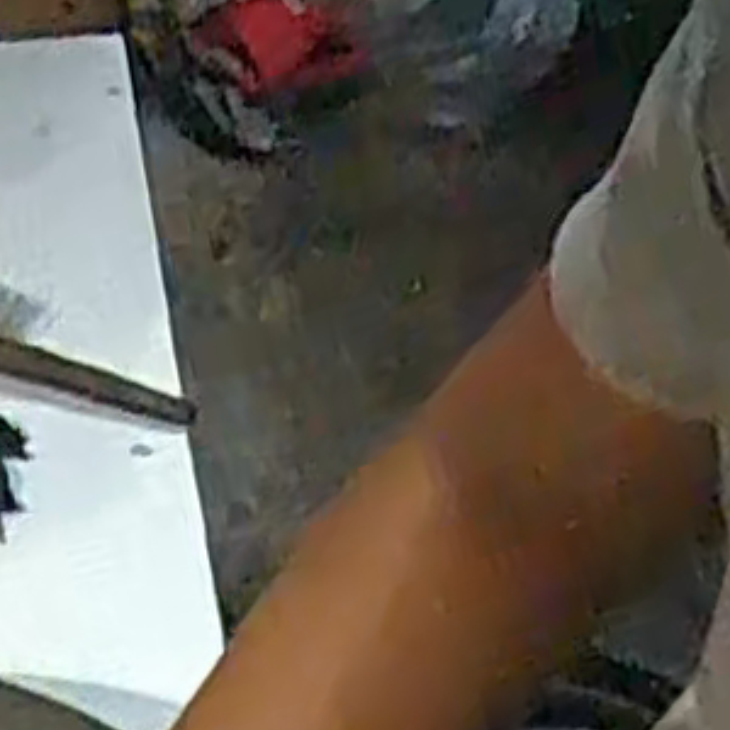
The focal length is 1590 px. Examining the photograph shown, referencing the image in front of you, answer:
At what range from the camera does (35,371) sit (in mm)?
884

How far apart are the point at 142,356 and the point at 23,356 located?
0.223ft

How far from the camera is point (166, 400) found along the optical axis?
0.893 metres

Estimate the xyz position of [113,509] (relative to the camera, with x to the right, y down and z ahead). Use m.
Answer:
(-0.135, 0.077, 0.844)

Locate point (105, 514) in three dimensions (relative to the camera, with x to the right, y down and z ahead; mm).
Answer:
(-138, 80, 842)

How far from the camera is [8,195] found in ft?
3.268

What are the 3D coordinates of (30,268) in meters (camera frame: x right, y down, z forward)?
(-0.200, -0.057, 0.948)

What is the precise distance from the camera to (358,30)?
6.124 feet

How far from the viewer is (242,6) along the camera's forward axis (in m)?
1.809

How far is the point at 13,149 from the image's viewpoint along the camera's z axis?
40.53 inches

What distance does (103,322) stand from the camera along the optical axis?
3.037ft

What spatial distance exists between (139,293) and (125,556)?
18.8 cm

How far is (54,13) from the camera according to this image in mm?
1852

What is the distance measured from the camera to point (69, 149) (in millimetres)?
1026
